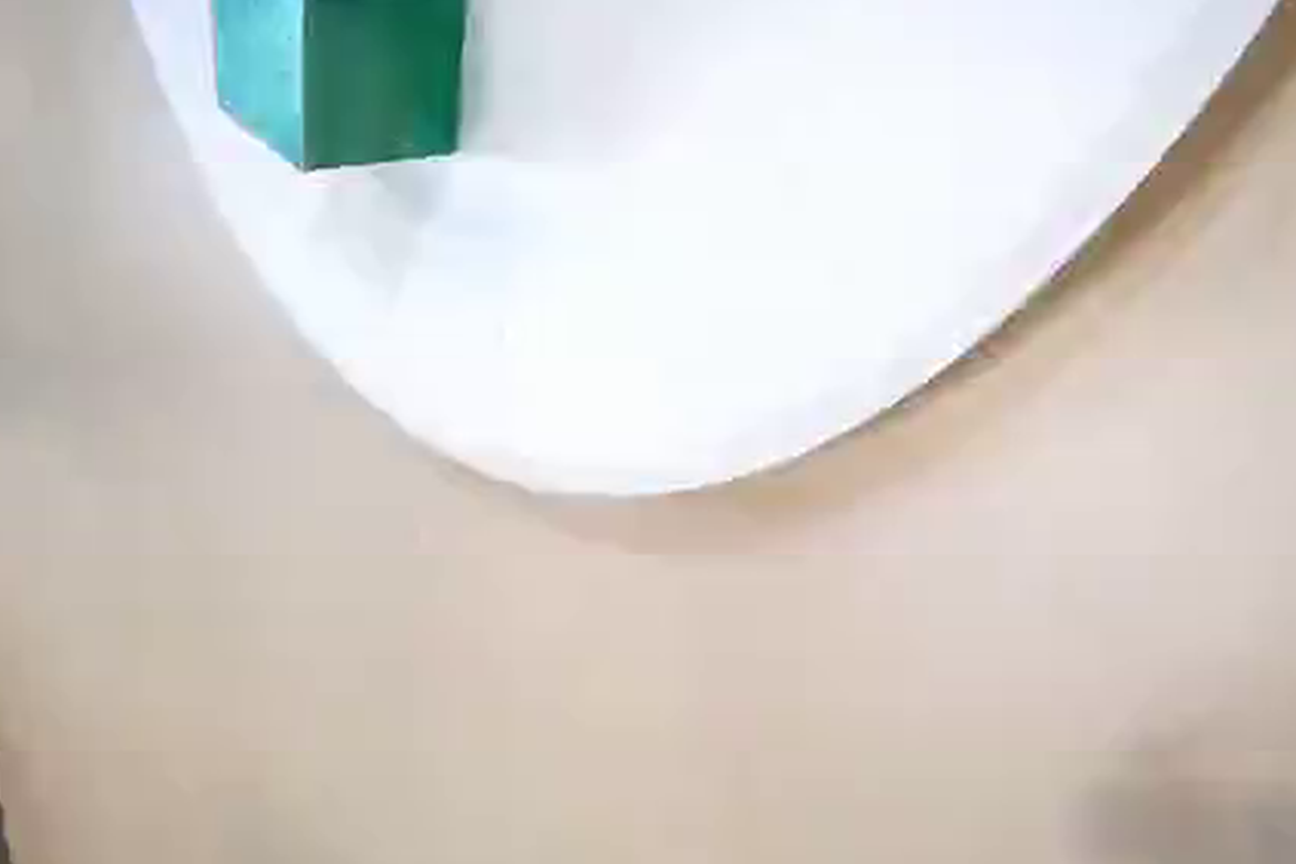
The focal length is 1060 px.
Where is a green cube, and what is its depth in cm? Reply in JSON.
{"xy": [338, 47], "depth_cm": 12.2}
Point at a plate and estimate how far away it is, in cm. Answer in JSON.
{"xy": [905, 90], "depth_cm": 9.9}
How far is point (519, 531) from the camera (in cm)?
15.9
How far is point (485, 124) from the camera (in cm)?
13.5
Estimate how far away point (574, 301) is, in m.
0.13
